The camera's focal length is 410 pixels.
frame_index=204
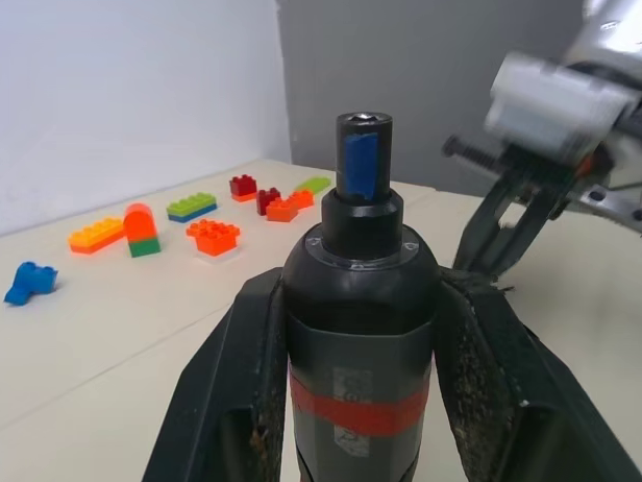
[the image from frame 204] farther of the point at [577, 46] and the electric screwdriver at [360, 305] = point at [577, 46]
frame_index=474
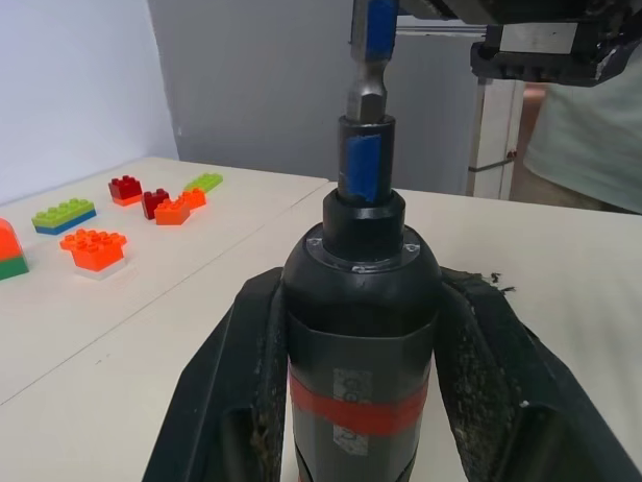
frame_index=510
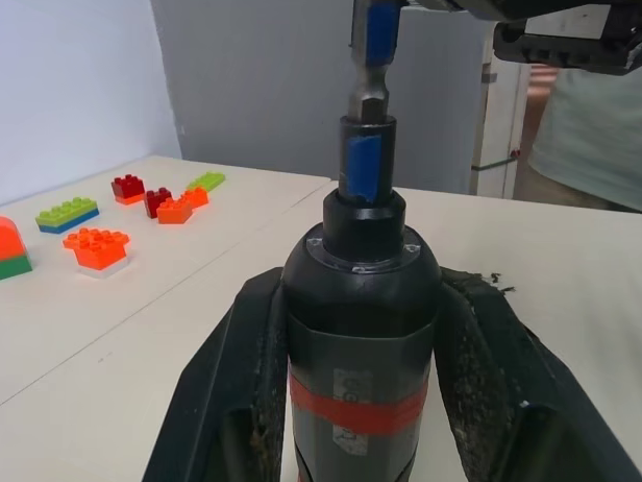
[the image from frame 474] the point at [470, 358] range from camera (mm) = 71
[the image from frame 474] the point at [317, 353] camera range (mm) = 81
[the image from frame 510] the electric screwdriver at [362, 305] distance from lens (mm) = 73
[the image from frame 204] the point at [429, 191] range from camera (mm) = 595
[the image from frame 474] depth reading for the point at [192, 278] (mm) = 368
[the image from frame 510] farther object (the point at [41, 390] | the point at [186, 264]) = point at [186, 264]
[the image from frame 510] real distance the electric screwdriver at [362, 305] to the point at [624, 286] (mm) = 346
